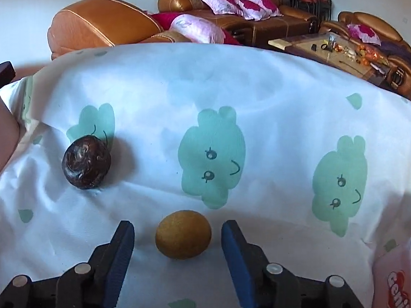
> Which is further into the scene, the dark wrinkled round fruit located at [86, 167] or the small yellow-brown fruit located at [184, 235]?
Looks like the dark wrinkled round fruit.
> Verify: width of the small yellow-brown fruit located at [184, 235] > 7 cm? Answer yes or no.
No
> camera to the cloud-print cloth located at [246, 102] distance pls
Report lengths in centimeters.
Maybe 13.1 cm.
